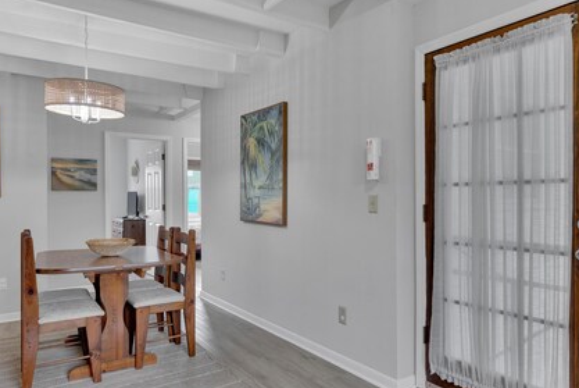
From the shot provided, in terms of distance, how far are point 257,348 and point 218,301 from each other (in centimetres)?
135

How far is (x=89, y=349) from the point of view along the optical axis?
279 centimetres

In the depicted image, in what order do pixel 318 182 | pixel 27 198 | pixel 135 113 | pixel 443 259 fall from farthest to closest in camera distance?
pixel 135 113 > pixel 27 198 > pixel 318 182 > pixel 443 259

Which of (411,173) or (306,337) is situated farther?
(306,337)

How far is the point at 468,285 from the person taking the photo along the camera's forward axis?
7.72 feet

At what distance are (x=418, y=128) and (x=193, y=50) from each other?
2330mm

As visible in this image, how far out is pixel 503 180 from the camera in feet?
7.14

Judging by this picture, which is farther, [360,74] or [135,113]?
[135,113]

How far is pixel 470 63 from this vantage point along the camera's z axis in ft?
7.68

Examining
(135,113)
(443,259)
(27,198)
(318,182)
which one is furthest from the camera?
(135,113)

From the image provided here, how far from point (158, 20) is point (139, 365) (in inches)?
93.3

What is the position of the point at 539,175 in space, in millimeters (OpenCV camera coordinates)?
(1184, -84, 2025)

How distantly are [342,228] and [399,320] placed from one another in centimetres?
73

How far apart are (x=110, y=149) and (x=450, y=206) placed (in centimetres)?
493

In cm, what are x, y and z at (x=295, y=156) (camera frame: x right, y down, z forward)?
(5, -30, 351)

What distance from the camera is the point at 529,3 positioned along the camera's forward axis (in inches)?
81.8

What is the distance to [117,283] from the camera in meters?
2.93

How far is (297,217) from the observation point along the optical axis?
3456mm

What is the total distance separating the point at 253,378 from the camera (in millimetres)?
2817

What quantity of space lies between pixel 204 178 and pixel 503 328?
140 inches

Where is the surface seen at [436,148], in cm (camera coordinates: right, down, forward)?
(86, -27, 251)

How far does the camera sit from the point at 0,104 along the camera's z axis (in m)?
4.17

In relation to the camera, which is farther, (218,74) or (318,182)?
(218,74)
